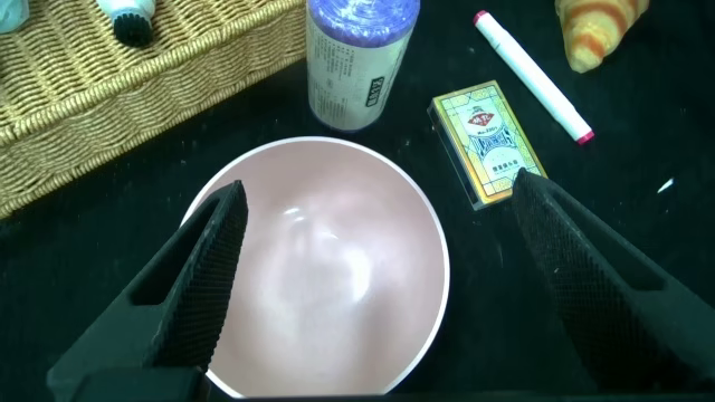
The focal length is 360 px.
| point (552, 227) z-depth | 4 inches |
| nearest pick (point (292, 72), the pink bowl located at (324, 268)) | the pink bowl located at (324, 268) |
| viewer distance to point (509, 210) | 11 inches |
